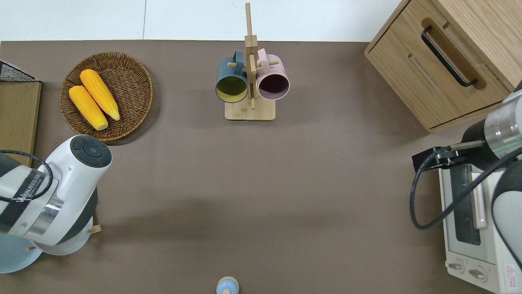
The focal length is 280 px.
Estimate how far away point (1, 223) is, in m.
0.388
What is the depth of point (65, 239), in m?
0.436
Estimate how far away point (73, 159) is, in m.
0.441
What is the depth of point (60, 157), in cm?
44.7
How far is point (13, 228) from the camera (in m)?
0.397
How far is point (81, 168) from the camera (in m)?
0.445
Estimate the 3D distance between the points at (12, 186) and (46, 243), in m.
0.101
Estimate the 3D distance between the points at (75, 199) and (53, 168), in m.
0.071
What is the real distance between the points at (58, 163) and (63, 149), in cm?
2.5
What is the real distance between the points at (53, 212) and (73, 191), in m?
0.038
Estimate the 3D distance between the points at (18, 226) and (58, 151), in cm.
11.8
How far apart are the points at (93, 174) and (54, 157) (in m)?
0.066
